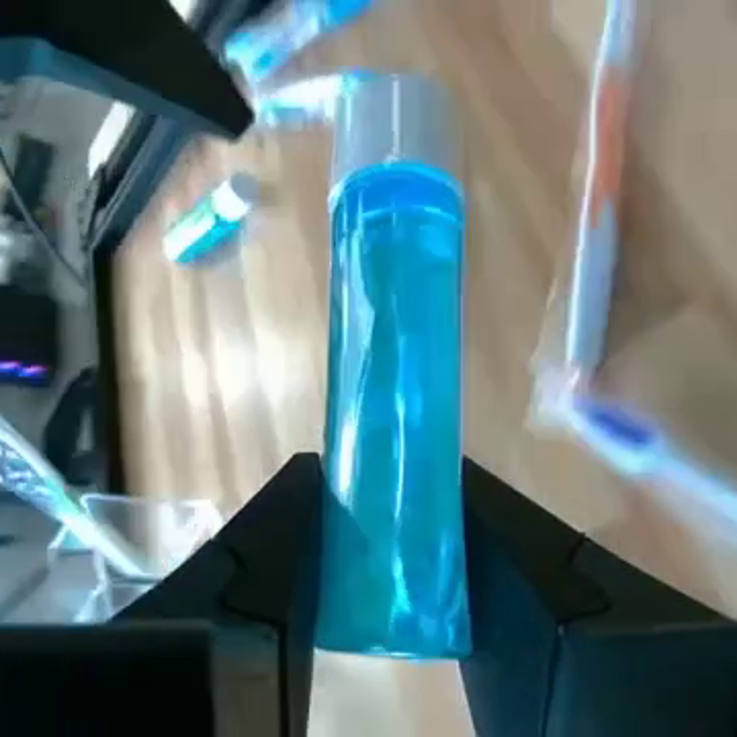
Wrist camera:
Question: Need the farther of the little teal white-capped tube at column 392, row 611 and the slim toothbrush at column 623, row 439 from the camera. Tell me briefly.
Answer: I think the slim toothbrush.

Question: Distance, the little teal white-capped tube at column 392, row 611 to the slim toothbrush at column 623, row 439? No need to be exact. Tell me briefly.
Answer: It's about 5 inches.

